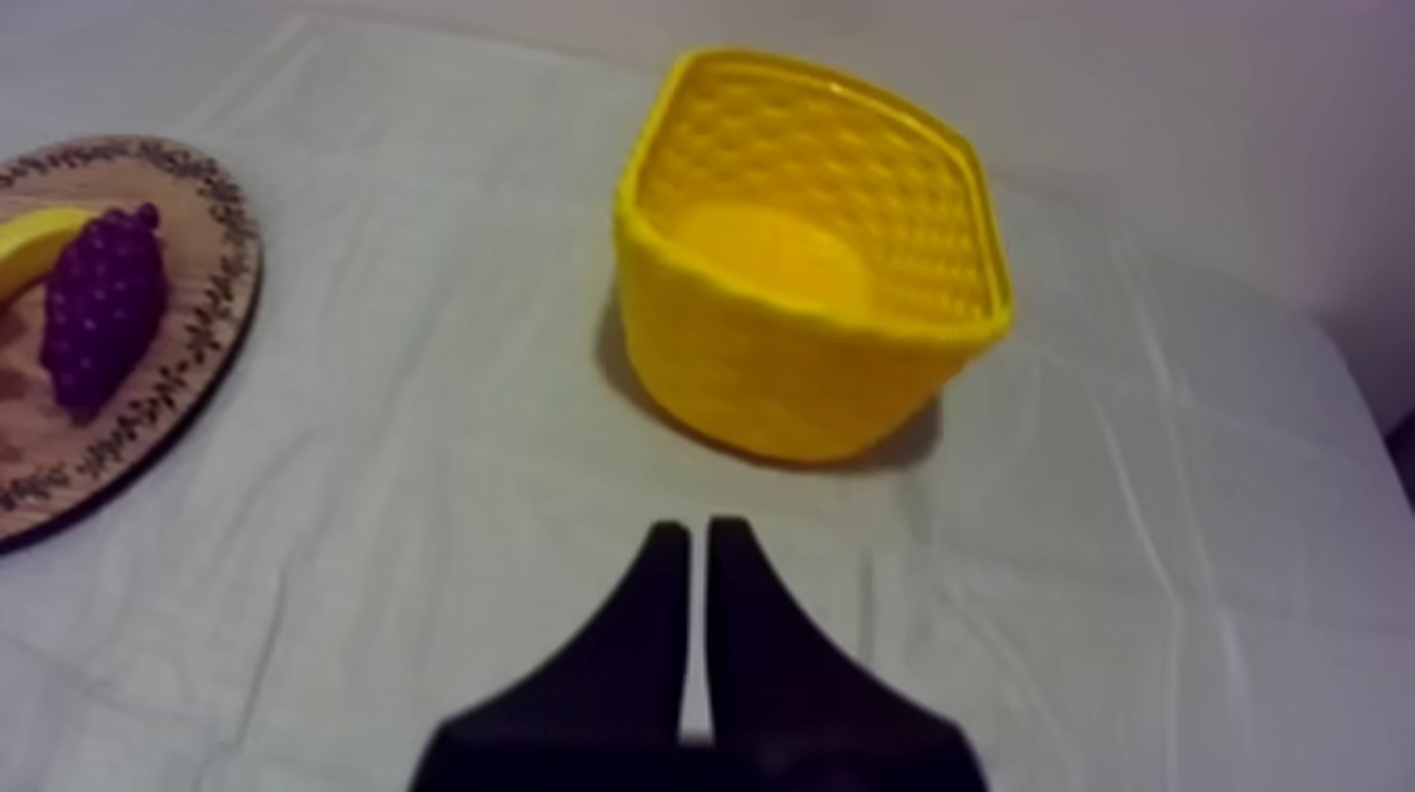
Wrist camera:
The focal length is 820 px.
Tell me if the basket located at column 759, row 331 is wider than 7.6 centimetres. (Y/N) Y
